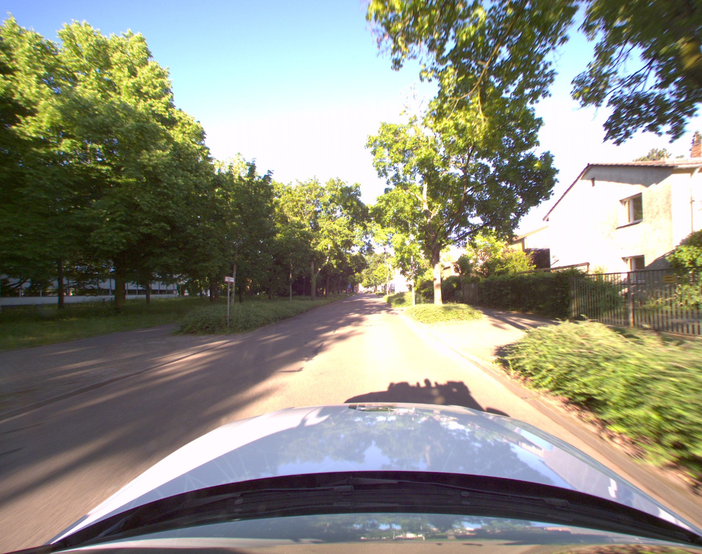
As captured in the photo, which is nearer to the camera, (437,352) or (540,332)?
(540,332)

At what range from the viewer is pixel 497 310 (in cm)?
1620

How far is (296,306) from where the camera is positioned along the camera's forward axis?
69.3ft

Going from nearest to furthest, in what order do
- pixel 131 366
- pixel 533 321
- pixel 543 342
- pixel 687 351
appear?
pixel 687 351
pixel 543 342
pixel 131 366
pixel 533 321

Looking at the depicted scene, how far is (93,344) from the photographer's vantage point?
32.1ft

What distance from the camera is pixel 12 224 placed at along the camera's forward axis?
13008mm

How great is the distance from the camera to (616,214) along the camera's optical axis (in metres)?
15.0

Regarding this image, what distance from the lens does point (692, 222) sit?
39.3 feet

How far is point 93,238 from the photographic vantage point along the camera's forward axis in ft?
52.8

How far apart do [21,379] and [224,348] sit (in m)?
3.95

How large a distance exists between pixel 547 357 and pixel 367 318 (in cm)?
1258

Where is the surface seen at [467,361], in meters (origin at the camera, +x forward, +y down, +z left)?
(6.23, 1.80, -2.53)

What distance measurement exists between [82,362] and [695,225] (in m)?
22.0

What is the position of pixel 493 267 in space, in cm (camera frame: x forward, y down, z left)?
(2386, -80, -1176)

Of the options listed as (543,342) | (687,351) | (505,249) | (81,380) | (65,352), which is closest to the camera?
(687,351)

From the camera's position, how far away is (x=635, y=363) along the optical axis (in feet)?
9.26

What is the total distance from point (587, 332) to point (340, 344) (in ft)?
19.8

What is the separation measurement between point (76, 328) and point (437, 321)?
14.5 meters

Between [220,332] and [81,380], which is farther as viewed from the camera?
[220,332]

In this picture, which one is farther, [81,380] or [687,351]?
[81,380]

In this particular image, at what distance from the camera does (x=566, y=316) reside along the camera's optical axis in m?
11.2

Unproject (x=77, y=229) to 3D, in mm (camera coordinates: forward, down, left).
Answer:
(15577, -2287, 13270)

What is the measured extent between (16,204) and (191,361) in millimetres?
16484
